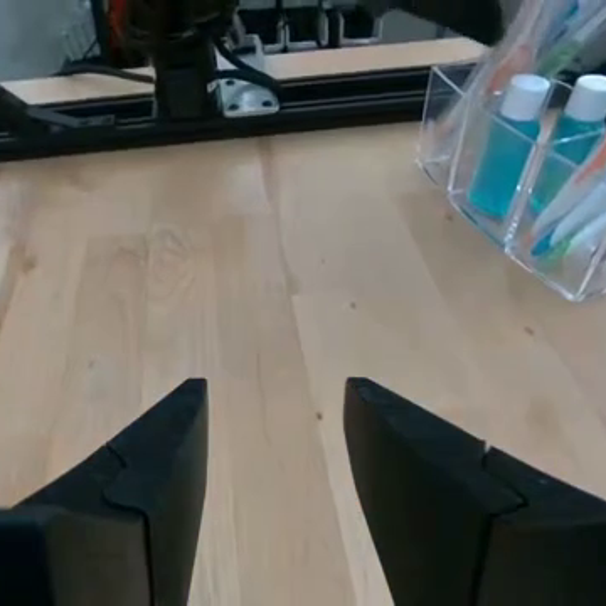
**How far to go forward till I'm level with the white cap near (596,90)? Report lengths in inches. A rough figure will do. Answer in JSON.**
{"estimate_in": 10}

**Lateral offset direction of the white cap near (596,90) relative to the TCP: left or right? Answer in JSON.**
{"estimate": "right"}

